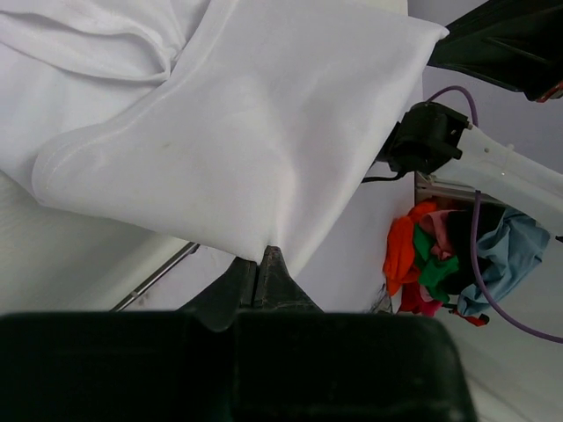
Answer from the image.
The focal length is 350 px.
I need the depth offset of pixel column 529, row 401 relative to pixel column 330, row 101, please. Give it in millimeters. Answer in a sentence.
Pixel column 529, row 401 is farther from the camera than pixel column 330, row 101 by 742 mm.
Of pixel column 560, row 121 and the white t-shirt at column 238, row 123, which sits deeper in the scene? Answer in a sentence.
Comparing the white t-shirt at column 238, row 123 and pixel column 560, row 121, the more distant object is pixel column 560, row 121.
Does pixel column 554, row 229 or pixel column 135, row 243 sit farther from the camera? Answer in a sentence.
Seen from the camera, of pixel column 554, row 229 and pixel column 135, row 243 the further one is pixel column 554, row 229.
